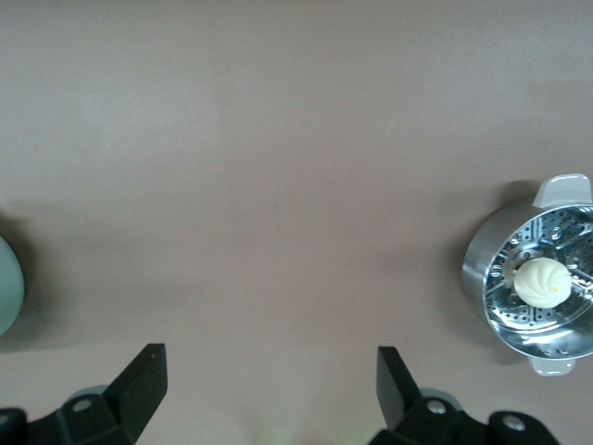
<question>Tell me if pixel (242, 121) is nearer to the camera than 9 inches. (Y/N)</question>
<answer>N</answer>
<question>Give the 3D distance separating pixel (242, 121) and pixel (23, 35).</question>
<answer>Around 13.4 inches.</answer>
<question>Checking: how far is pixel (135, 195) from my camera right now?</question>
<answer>Somewhere near 22.7 inches.</answer>
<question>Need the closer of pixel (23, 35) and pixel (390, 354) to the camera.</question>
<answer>Pixel (390, 354), by the look of it.</answer>
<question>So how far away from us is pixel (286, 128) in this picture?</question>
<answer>Its depth is about 21.4 inches.</answer>
